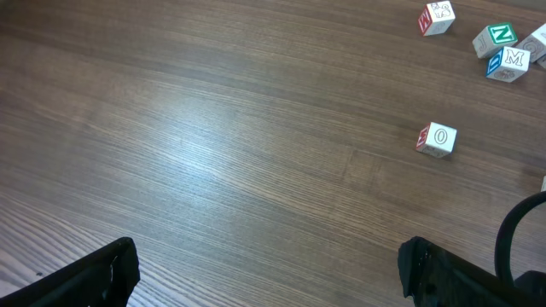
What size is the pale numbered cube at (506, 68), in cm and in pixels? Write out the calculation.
Real size ≈ 4.1 cm
Endpoints: (504, 81), (511, 48)
Size in the image = √((511 − 504)² + (81 − 48)²) = 34 px
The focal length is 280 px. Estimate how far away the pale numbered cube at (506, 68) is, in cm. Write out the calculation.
Depth = focal length × real size / size in the image = 280 × 4.1 / 34 = 33.8 cm
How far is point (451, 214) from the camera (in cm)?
32.7
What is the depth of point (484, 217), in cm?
32.3
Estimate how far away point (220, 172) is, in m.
0.365
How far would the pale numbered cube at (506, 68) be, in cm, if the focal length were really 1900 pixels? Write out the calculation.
Depth = focal length × real size / size in the image = 1900 × 4.1 / 34 = 229.1 cm
